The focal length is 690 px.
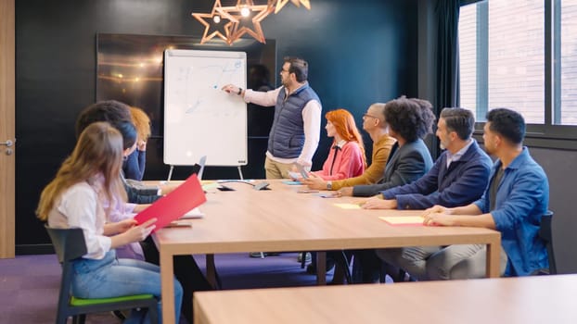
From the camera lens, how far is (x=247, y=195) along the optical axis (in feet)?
13.5

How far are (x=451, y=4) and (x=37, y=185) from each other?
13.1ft

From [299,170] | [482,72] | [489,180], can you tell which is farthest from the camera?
[482,72]

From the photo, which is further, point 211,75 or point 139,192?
point 211,75

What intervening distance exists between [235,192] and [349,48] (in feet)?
9.19

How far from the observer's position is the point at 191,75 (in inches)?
243

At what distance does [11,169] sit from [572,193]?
14.5ft

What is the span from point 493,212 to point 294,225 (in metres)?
0.85

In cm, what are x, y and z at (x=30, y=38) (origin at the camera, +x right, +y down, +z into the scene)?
(-219, -105, 589)

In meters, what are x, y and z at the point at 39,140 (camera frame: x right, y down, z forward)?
(-2.14, -0.19, 5.97)

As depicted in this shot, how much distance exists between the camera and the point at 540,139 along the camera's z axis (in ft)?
17.1

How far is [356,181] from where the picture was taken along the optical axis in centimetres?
434

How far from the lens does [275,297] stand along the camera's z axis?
5.49 feet

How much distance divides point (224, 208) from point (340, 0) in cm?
372

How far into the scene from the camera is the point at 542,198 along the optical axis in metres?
3.06

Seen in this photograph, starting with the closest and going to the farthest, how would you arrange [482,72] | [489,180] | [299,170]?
[489,180], [299,170], [482,72]

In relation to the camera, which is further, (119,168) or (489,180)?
(489,180)

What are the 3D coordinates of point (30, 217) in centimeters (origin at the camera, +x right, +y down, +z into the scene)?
(-223, 48, 600)

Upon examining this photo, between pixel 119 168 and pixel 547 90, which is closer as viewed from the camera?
pixel 119 168

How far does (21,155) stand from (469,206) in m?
4.07

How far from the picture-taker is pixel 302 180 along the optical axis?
14.9ft

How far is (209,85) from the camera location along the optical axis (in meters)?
6.20

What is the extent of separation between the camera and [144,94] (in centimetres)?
615
